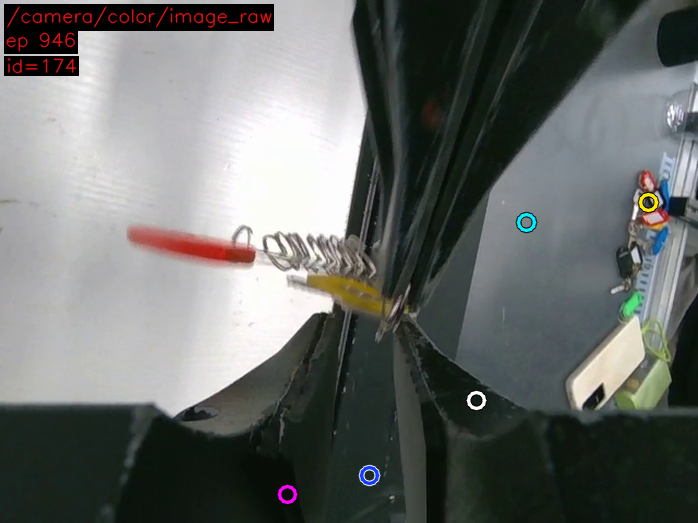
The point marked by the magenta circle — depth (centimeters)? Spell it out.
Seven centimetres.
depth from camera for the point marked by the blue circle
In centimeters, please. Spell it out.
Forty-five centimetres.
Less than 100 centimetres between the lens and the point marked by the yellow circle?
Yes.
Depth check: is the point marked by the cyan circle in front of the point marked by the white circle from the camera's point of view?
No.
